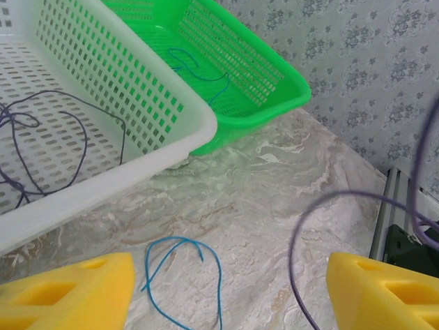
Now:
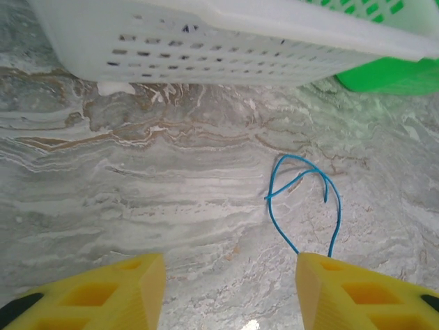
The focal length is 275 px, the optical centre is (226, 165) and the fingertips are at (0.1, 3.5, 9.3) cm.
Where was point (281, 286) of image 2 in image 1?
out of view
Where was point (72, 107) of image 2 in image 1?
out of view
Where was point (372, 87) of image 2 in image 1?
[219, 143]
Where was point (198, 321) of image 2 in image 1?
out of view
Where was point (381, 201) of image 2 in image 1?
[256, 231]
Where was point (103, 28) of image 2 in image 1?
out of view
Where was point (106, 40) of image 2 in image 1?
out of view
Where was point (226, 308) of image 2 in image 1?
out of view
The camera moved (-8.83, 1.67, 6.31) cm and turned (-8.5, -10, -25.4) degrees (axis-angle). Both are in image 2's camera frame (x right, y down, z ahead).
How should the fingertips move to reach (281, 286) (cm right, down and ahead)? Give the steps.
In image 1: out of view, so can't triangulate
Estimated depth: about 18.0 cm
Right of the camera = (x - centre x) * depth / focal length = (281 - 226) * 18.0 / 275 = 3.6 cm
Down from the camera = (y - centre y) * depth / focal length = (286 - 165) * 18.0 / 275 = 7.9 cm
From the fingertips = (right, down, depth) - fingertips = (3.6, 7.9, 18.0) - (0.1, 3.5, 9.3) = (3.5, 4.4, 8.7) cm
Is that point where the fingertips would close? no
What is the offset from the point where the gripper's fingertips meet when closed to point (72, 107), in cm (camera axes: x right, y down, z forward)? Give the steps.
In image 1: out of view, so can't triangulate
Estimated depth: about 14.9 cm
Right of the camera = (x - centre x) * depth / focal length = (72 - 226) * 14.9 / 275 = -8.3 cm
Down from the camera = (y - centre y) * depth / focal length = (107 - 165) * 14.9 / 275 = -3.1 cm
From the fingertips = (right, down, depth) - fingertips = (-8.3, -3.1, 14.9) - (0.1, 3.5, 9.3) = (-8.4, -6.6, 5.6) cm
Is that point where the fingertips would close? no
